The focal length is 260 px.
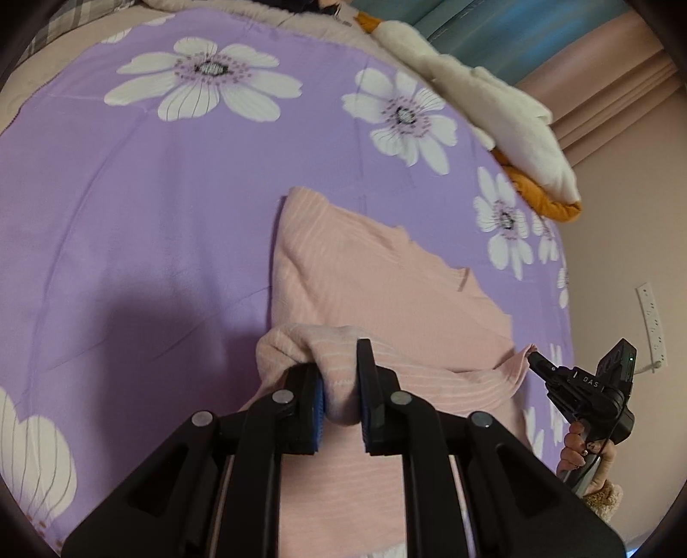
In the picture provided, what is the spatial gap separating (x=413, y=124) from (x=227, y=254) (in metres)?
0.398

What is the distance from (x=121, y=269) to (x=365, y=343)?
0.144 m

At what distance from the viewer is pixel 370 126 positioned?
0.346 metres

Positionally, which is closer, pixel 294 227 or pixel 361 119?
pixel 294 227

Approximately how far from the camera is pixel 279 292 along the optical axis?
0.162m

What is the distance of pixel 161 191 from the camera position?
14.4 centimetres

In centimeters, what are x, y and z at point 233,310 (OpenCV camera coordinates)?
(-6.7, 1.7, 14.9)

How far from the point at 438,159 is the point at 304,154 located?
0.265 meters

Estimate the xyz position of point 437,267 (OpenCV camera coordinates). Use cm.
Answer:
(10.5, -1.6, 28.4)

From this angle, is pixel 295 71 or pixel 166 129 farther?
pixel 295 71

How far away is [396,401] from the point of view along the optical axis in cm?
7.3

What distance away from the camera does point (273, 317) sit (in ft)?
0.524

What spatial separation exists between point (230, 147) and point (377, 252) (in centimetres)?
16.4

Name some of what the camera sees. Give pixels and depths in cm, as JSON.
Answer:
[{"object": "purple flowered bed cover", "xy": [150, 206], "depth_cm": 13.7}, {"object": "pink ribbed garment", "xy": [378, 292], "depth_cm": 21.6}]

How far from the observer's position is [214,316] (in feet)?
0.460

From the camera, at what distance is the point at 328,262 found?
7.11 inches

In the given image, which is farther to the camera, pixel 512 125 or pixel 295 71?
pixel 512 125

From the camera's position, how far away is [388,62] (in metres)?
0.377
